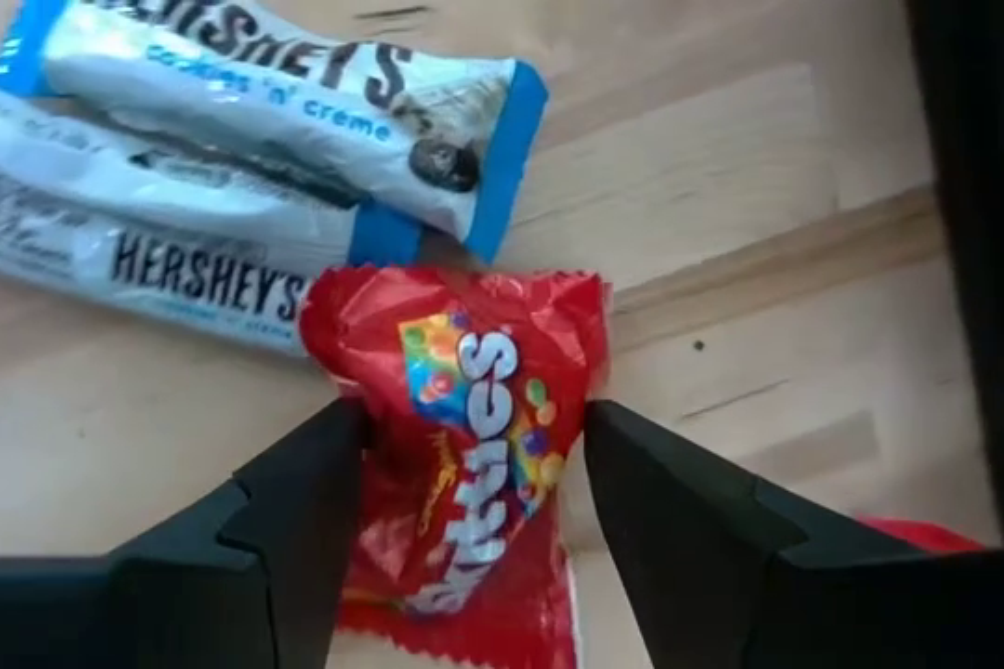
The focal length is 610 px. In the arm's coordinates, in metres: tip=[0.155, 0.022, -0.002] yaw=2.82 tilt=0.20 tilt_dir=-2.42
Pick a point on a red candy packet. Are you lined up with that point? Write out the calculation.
Red candy packet: pixel (465, 352)
Where the gripper would land: (491, 434)
Offset right in the picture ~ -0.007 m
Offset up in the picture ~ 0.017 m
Picture right, in the arm's axes = (cos(yaw), sin(yaw)) = (cos(2.82), sin(2.82)) = (-0.949, 0.316)
Picture up, in the arm's axes = (-sin(yaw), cos(yaw)) = (-0.316, -0.949)
Move = offset right * picture right + offset up * picture up = -0.007 * (-0.949, 0.316) + 0.017 * (-0.316, -0.949) = (0.001, -0.018) m
New position = tip + move = (0.155, 0.022) + (0.001, -0.018) = (0.156, 0.004) m
Length of the move = sqrt(0.001**2 + (-0.018)**2) = 0.018 m
Lined up (within 0.02 m)? 0.018 < 0.02, so yes
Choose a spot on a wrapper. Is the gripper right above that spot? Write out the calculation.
Wrapper: pixel (411, 121)
Where the gripper would land: (491, 434)
Offset right in the picture ~ -0.015 m
Offset up in the picture ~ 0.053 m
Picture right, in the arm's axes = (cos(yaw), sin(yaw)) = (cos(2.82), sin(2.82)) = (-0.949, 0.316)
Picture up, in the arm's axes = (-sin(yaw), cos(yaw)) = (-0.316, -0.949)
Move = offset right * picture right + offset up * picture up = -0.015 * (-0.949, 0.316) + 0.053 * (-0.316, -0.949) = (-0.003, -0.055) m
New position = tip + move = (0.155, 0.022) + (-0.003, -0.055) = (0.152, -0.033) m
Length of the move = sqrt((-0.003)**2 + (-0.055)**2) = 0.055 m
Lined up (within 0.02 m)? 0.055 >= 0.02, so no
